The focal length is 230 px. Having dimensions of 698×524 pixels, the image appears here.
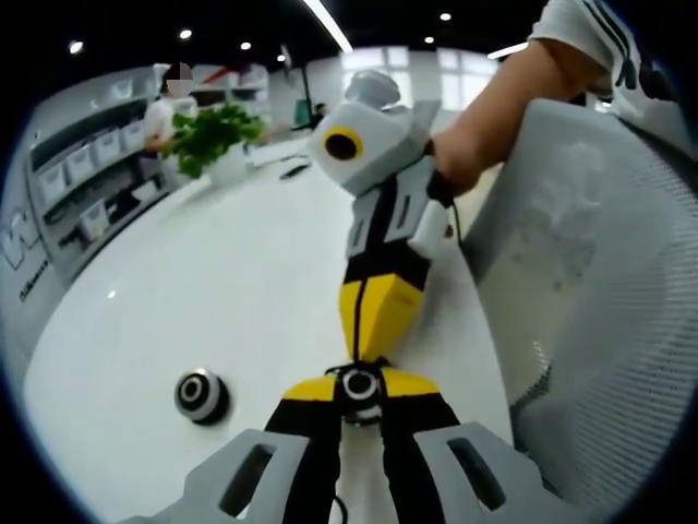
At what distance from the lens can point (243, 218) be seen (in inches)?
14.91

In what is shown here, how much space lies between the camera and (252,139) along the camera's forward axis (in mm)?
623

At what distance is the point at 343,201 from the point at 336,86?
5.234 metres

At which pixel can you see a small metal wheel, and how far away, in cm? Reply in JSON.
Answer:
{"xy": [360, 384], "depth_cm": 11.4}

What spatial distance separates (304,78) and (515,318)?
85.10 inches

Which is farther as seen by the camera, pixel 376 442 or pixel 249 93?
pixel 249 93

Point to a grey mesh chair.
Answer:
(589,306)

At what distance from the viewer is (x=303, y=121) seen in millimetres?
1642

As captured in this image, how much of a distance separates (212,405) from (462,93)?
5721 mm

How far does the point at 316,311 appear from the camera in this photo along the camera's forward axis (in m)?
0.191

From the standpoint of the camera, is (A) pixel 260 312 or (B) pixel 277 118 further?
(B) pixel 277 118

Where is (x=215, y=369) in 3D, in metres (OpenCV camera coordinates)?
(-0.112, 0.081, 0.148)

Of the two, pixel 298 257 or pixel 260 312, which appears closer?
pixel 260 312

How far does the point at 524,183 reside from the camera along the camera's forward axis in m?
0.165

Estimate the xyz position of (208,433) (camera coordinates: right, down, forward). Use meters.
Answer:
(-0.101, 0.114, 0.105)

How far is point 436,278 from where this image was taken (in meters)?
0.205

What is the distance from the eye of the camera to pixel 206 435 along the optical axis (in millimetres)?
104

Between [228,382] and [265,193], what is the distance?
436mm

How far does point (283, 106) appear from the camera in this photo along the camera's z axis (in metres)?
4.039
